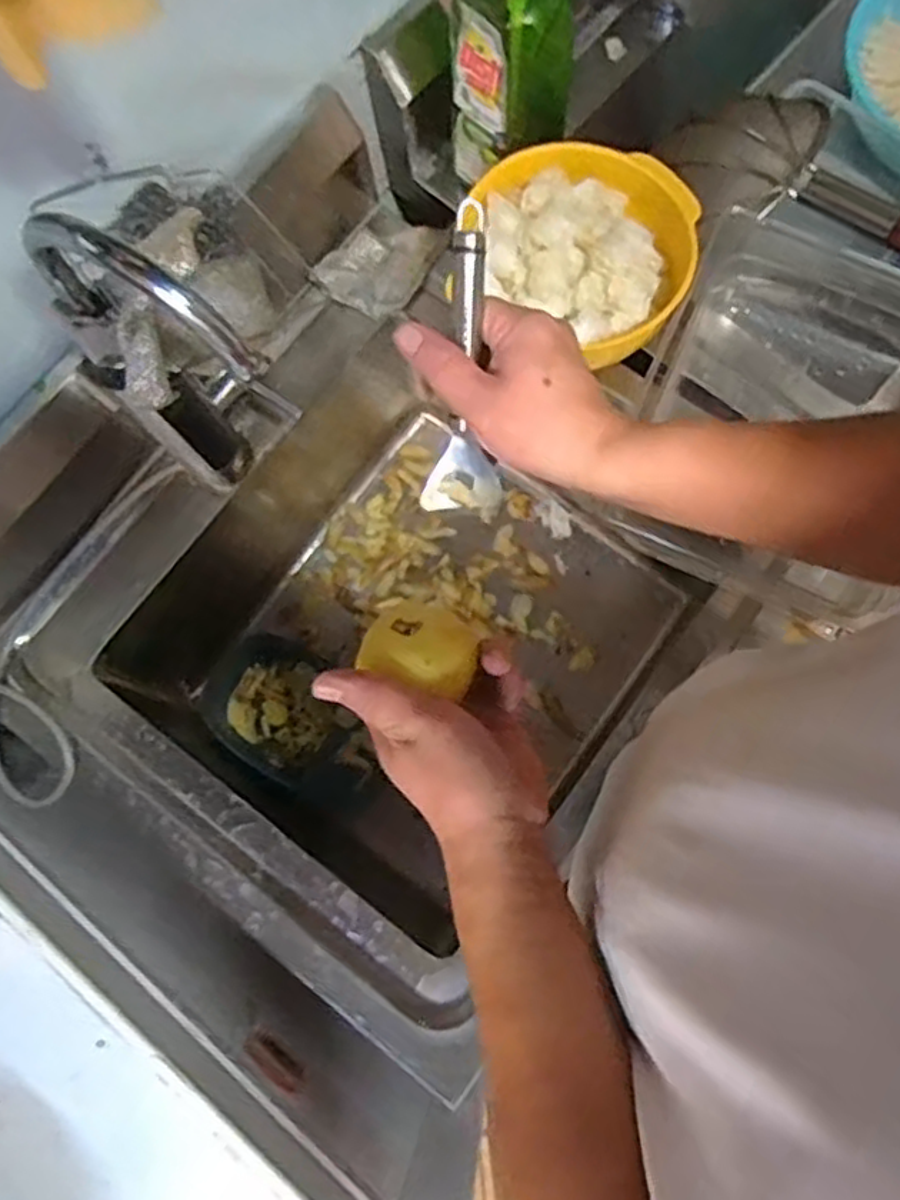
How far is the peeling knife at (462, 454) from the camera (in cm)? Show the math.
Edge pixels: (481, 204), (442, 511)
Real size parallel to the image plane ≈ 18.1 cm
Size in pixels = √((481 − 442)² + (511 − 204)²) = 309 px
Focal length ≈ 840 px
Distance from the camera = focal length × real size ÷ size in pixels = 840 × 18.1 ÷ 309 = 49.2 cm
